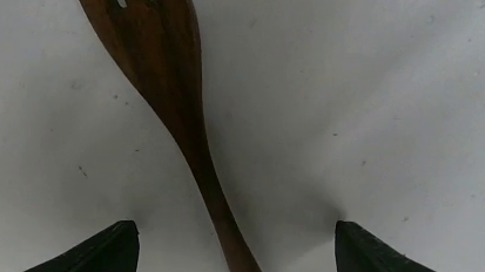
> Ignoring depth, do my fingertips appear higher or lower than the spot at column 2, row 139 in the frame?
In the frame, the fingertips appear lower than the spot at column 2, row 139.
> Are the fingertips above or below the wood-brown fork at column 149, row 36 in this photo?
The fingertips appear below the wood-brown fork at column 149, row 36 in the photo.
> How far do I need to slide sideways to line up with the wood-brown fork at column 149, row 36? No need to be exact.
2 cm left or so.
